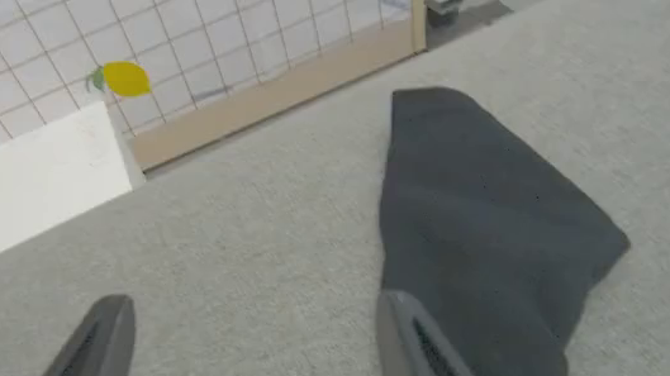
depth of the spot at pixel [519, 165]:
308 mm
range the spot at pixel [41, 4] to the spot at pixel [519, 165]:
651 mm
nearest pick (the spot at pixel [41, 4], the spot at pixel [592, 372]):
the spot at pixel [592, 372]
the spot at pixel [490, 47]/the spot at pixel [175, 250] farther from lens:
the spot at pixel [490, 47]
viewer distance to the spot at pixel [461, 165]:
313 mm
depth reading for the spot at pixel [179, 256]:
318 mm
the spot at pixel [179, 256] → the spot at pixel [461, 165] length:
147 mm
